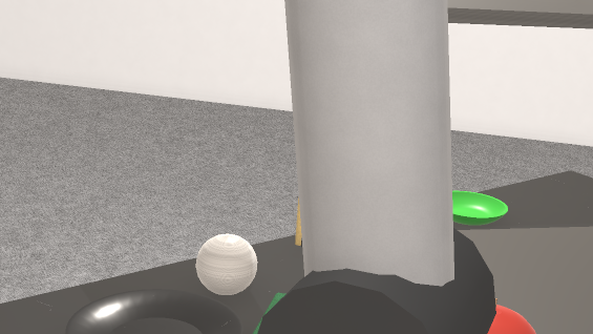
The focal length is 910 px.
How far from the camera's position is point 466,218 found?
104.5 centimetres

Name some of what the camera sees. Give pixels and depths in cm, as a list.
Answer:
- bowl (477, 208): 111.3 cm

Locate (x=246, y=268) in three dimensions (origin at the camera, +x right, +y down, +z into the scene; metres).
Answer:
(-0.046, 0.092, 0.829)

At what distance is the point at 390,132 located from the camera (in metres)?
0.374

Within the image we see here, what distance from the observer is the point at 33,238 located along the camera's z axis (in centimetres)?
276.1

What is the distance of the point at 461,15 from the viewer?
2.196ft

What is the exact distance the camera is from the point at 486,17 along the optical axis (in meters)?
0.674

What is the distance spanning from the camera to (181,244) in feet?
9.171

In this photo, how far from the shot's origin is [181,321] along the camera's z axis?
2.588ft

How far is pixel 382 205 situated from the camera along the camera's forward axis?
38.1 centimetres
